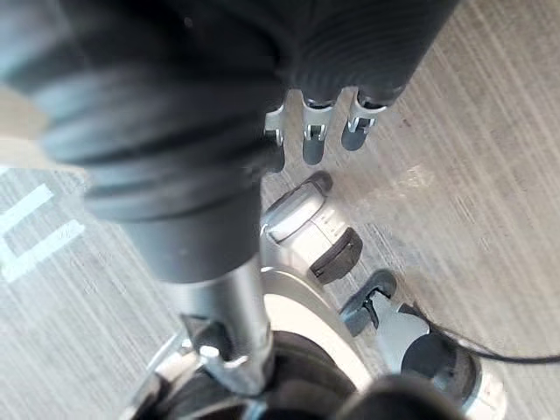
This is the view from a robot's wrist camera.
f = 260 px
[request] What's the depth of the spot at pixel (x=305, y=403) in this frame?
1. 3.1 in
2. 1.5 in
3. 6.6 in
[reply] 1. 3.1 in
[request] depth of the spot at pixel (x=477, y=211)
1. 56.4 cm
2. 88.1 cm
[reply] 1. 56.4 cm
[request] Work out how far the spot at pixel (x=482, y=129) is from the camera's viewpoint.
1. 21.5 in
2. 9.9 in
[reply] 1. 21.5 in
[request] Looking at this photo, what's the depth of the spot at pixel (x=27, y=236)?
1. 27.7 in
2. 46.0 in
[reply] 1. 27.7 in
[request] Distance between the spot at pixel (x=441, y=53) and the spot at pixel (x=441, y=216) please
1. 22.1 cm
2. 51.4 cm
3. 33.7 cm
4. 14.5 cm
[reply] 3. 33.7 cm
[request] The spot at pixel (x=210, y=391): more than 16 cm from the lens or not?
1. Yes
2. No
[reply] 2. No
